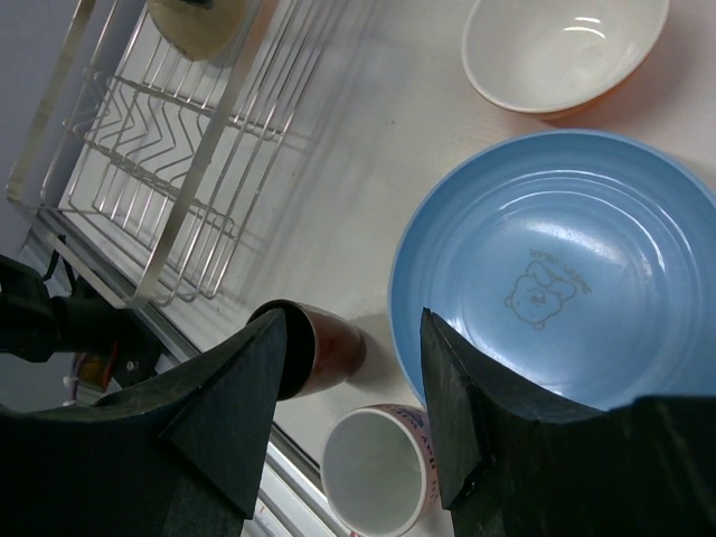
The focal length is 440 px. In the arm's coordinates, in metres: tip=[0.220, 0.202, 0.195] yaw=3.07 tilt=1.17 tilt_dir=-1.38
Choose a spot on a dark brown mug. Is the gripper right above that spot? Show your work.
Dark brown mug: at (324, 346)
Spot straight below the gripper: (491, 342)
Error right in the image ≈ -0.094 m
Error up in the image ≈ -0.003 m
Image right, in the arm's axes = (cos(yaw), sin(yaw)) = (cos(3.07), sin(3.07)) = (-0.997, 0.072)
Image up, in the arm's axes = (-sin(yaw), cos(yaw)) = (-0.072, -0.997)
Move = error right × image right + error up × image up = -0.094 × (-0.997, 0.072) + (-0.003) × (-0.072, -0.997) = (0.094, -0.004) m
Goal = tip + move = (0.220, 0.202) + (0.094, -0.004) = (0.314, 0.198) m
Length of the move = √(0.094² + (-0.004)²) = 0.094 m
Lined up (within 0.02 m)? 0.094 ≥ 0.02, so no
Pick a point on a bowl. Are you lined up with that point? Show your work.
Bowl: at (543, 58)
Spot straight below the gripper: (491, 342)
Error right in the image ≈ 0.045 m
Error up in the image ≈ 0.207 m
Image right, in the arm's axes = (cos(yaw), sin(yaw)) = (cos(3.07), sin(3.07)) = (-0.997, 0.072)
Image up, in the arm's axes = (-sin(yaw), cos(yaw)) = (-0.072, -0.997)
Move = error right × image right + error up × image up = 0.045 × (-0.997, 0.072) + 0.207 × (-0.072, -0.997) = (-0.060, -0.203) m
Goal = tip + move = (0.220, 0.202) + (-0.060, -0.203) = (0.160, -0.001) m
Length of the move = √((-0.060)² + (-0.203)²) = 0.212 m
Lined up (within 0.02 m)? 0.212 ≥ 0.02, so no
